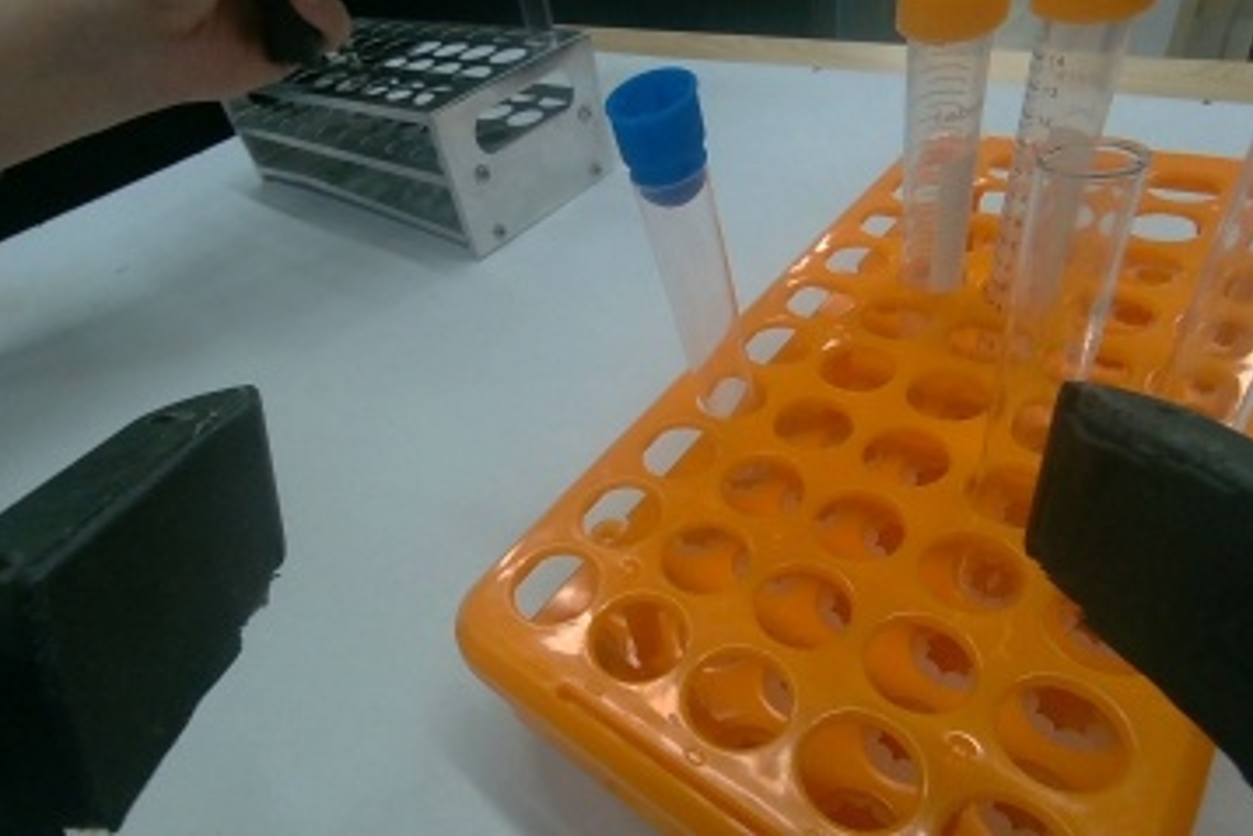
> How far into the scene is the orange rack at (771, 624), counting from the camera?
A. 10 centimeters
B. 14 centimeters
B. 14 centimeters
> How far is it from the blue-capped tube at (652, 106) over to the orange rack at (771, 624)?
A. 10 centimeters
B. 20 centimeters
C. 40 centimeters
A. 10 centimeters
